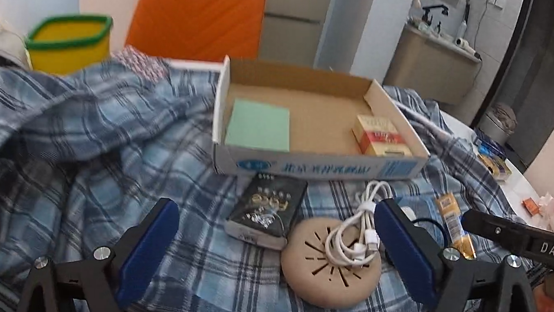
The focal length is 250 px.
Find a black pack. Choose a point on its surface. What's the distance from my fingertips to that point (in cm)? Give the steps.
Where the fingertips would meet: at (276, 195), depth ≈ 13.1 cm
Black pack: at (267, 210), depth ≈ 18.2 cm
Forward = object depth - fingertip depth = 18.2 - 13.1 = 5.1 cm
Right of the fingertips ≈ -0.7 cm
Down from the fingertips ≈ 2.5 cm
Straight-line distance = sqrt(forward^2 + right^2 + down^2) = sqrt(5.1^2 + (-0.7)^2 + 2.5^2) = 5.7 cm
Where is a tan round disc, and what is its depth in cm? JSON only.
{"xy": [318, 279], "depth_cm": 14.9}
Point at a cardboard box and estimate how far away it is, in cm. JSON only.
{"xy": [394, 171], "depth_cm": 25.8}
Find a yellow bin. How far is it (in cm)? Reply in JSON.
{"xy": [68, 46], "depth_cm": 22.6}
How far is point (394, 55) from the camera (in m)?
1.38
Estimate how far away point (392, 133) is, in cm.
30.7
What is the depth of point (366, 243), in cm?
16.8
